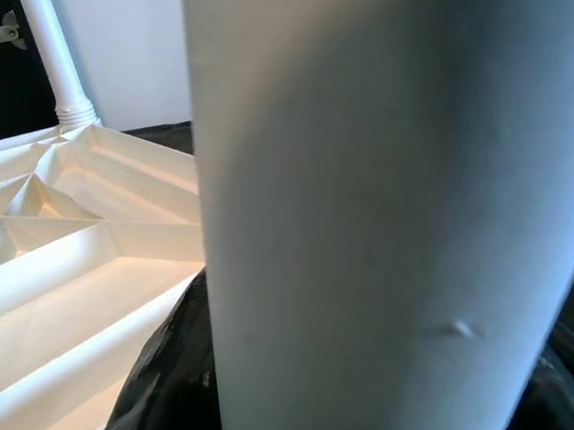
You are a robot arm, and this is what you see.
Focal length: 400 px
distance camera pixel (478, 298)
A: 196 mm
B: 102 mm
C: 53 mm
C
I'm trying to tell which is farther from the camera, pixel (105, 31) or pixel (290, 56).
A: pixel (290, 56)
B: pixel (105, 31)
B
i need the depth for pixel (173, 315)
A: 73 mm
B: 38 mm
A
